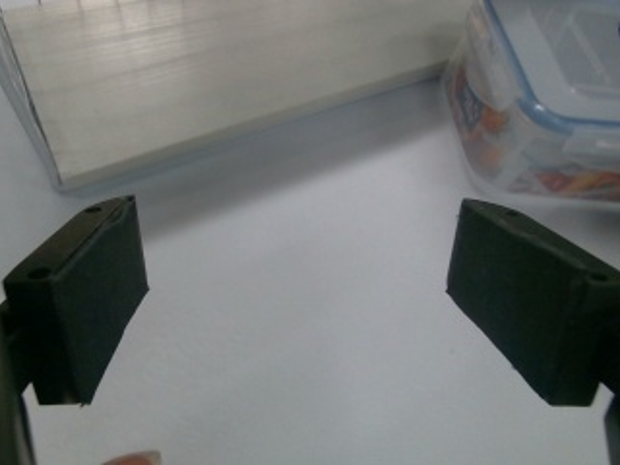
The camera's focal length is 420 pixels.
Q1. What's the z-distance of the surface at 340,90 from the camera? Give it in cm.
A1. 27.9 centimeters

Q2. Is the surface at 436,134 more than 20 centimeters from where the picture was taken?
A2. yes

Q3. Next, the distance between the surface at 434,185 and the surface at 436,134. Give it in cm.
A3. 4.6 centimeters

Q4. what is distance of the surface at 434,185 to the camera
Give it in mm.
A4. 274 millimeters

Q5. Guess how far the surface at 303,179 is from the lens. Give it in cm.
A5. 25.5 centimeters

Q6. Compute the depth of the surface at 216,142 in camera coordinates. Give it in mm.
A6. 246 millimeters

